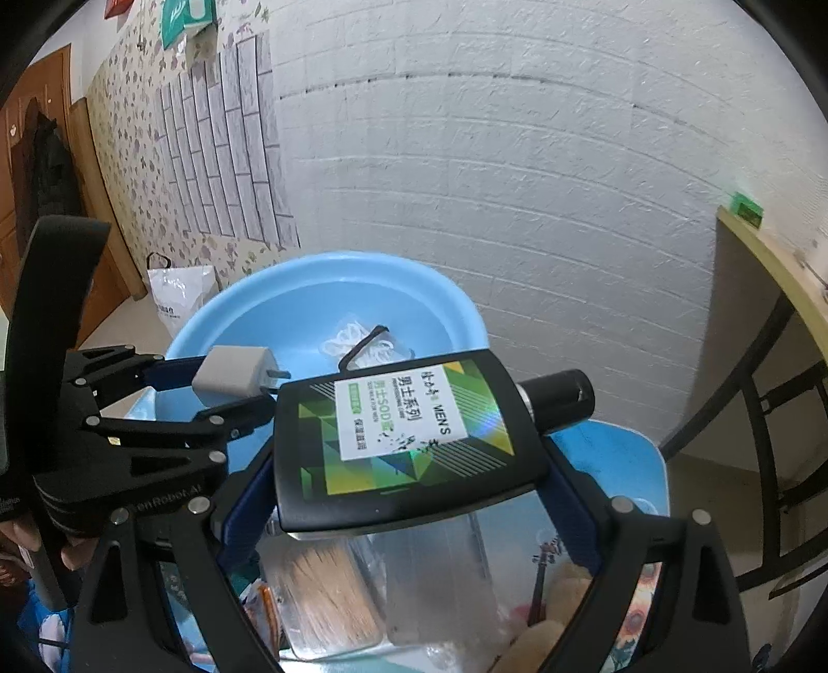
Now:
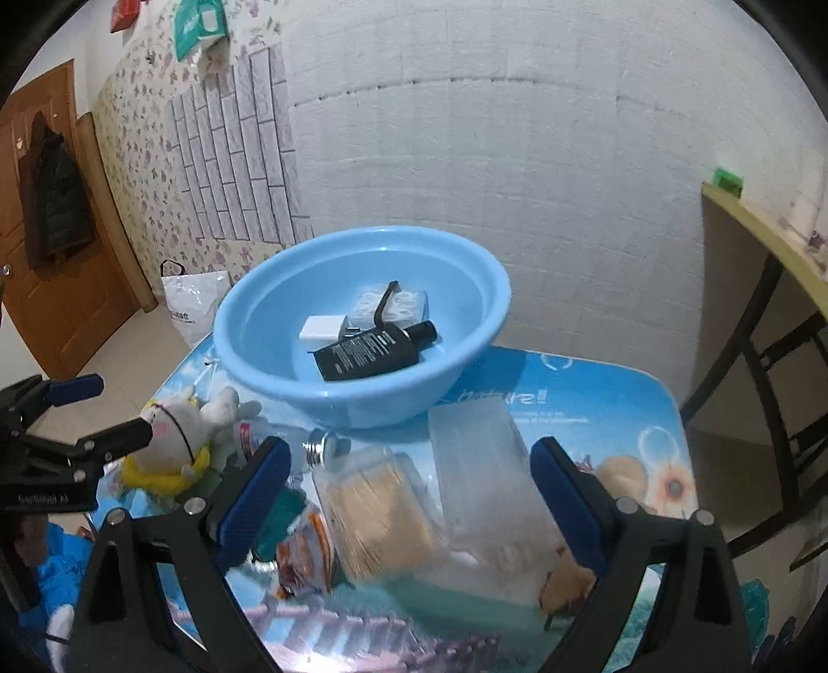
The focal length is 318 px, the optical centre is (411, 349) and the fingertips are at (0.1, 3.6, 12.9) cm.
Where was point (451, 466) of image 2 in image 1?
[400, 557]
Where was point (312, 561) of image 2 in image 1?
[260, 634]
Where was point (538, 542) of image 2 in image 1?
[485, 636]
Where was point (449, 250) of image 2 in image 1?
[428, 287]
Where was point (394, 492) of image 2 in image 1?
[342, 572]
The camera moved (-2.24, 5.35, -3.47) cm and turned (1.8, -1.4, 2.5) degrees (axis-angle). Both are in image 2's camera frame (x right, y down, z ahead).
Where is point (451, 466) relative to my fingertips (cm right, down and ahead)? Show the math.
Same point in image 1: (400, 557)
Lens distortion: too large to triangulate
Estimated depth: about 18.2 cm
Right of the camera: about 2.4 cm
Down from the camera: about 7.1 cm
Offset = (right, down, depth) - fingertips = (2.4, 7.1, 18.2) - (0.1, 3.6, 12.9) = (2.3, 3.5, 5.3) cm
Would the fingertips close on that exact spot? no
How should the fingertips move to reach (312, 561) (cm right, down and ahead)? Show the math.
Same point in image 1: (260, 634)
Lens distortion: too large to triangulate
Estimated depth: about 14.3 cm
Right of the camera: about -5.5 cm
Down from the camera: about 11.9 cm
Offset = (right, down, depth) - fingertips = (-5.5, 11.9, 14.3) - (0.1, 3.6, 12.9) = (-5.6, 8.3, 1.4) cm
Would the fingertips close on that exact spot? no
